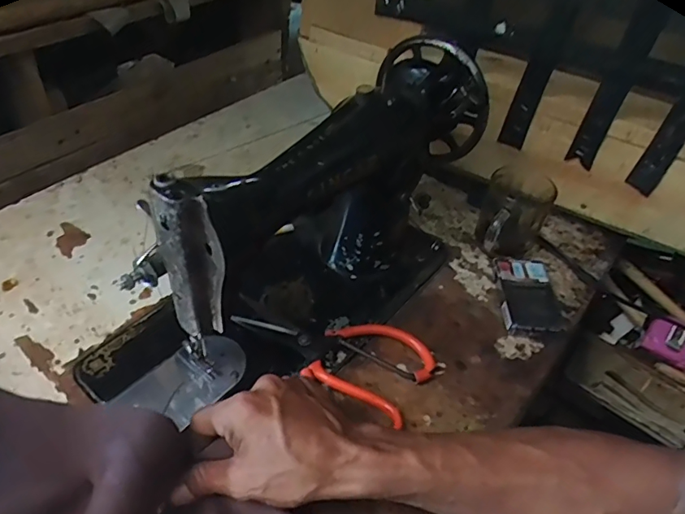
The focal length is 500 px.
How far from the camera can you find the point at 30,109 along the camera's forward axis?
0.69 meters

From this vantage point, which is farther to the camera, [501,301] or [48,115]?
[48,115]

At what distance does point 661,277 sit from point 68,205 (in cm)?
80.2

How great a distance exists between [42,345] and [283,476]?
272 millimetres

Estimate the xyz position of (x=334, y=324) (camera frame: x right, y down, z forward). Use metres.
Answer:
(-0.008, 0.067, 0.494)

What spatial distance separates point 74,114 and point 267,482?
2.037 ft

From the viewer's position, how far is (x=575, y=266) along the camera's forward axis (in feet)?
1.89

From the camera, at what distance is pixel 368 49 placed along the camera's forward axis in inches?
24.35

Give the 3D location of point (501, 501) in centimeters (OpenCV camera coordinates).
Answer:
(10.6, 16.3, 33.4)

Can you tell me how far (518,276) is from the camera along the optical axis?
21.22 inches

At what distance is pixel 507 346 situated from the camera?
490 mm

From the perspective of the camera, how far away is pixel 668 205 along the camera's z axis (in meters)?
0.56

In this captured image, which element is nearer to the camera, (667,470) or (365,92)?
(667,470)

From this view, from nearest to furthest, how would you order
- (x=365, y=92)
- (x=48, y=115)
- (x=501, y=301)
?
(x=365, y=92)
(x=501, y=301)
(x=48, y=115)

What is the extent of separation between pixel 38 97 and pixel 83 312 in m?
0.36

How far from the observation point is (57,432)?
0.38 m

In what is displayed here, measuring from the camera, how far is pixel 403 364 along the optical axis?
46.6cm

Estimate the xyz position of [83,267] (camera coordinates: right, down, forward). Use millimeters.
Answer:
(-270, 11, 522)

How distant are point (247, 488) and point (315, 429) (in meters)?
0.06

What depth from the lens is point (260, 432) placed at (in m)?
0.33

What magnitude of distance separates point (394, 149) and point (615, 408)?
0.43 meters

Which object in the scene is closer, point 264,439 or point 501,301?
point 264,439

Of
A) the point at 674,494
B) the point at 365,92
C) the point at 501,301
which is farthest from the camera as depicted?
the point at 501,301
